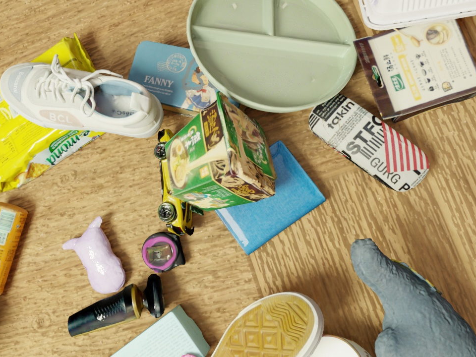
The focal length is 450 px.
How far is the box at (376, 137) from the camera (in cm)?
58.7
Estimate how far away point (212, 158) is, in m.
0.526
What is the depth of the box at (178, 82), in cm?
65.5
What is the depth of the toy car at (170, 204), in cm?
63.7
